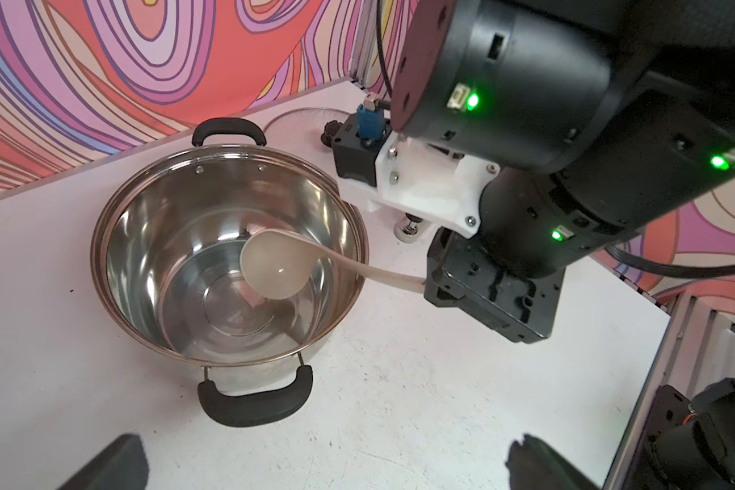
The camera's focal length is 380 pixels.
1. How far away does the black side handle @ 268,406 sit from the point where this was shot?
I'd say 0.274 metres.
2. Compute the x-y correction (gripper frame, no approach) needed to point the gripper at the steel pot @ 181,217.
The alignment correction needed for the steel pot @ 181,217 in the tool frame is 0.169 metres left and 0.084 metres down.
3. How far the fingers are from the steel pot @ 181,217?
It's 0.387 metres.
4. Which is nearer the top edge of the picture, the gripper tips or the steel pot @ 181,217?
The steel pot @ 181,217 is nearer the top of the picture than the gripper tips.
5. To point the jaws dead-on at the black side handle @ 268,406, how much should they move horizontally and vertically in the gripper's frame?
In the gripper's own frame, pointing the fingers straight at the black side handle @ 268,406 calls for a shift of 0.044 metres left and 0.134 metres down.
